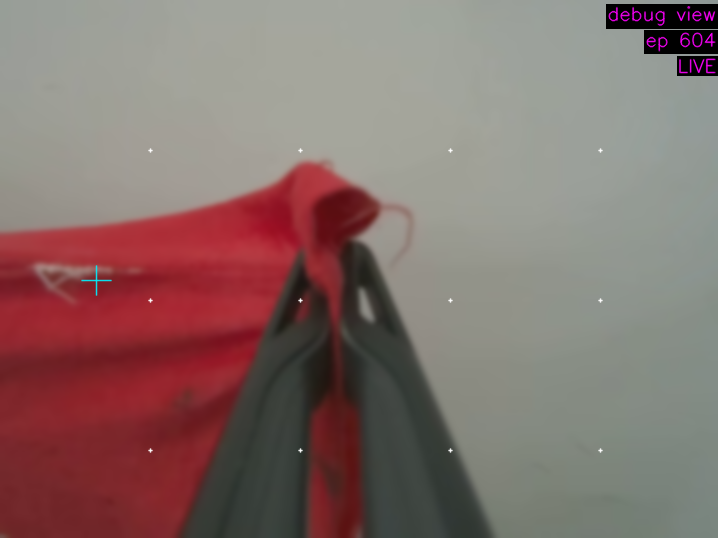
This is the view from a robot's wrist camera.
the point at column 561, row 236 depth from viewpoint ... 32.9 cm
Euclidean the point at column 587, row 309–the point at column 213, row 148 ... 27.0 cm
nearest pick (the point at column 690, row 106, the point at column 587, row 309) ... the point at column 690, row 106
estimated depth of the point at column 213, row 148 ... 33.2 cm
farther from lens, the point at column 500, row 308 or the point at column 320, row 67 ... the point at column 500, row 308
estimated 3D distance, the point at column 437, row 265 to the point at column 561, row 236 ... 8.0 cm
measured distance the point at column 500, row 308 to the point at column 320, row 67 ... 19.8 cm
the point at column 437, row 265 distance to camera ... 34.6 cm
